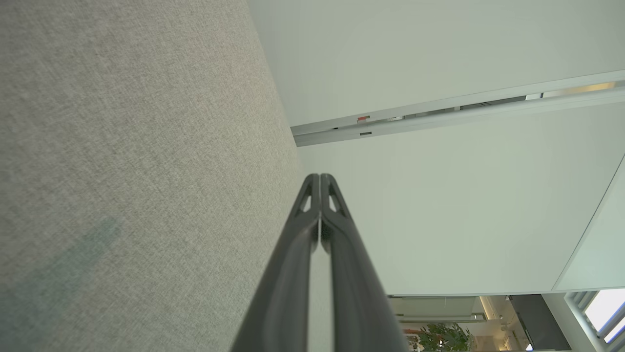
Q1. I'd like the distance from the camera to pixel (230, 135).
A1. 23.7 cm

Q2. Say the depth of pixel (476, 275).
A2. 102.5 cm

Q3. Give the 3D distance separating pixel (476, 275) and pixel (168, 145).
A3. 128.8 cm

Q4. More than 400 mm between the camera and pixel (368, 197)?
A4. yes

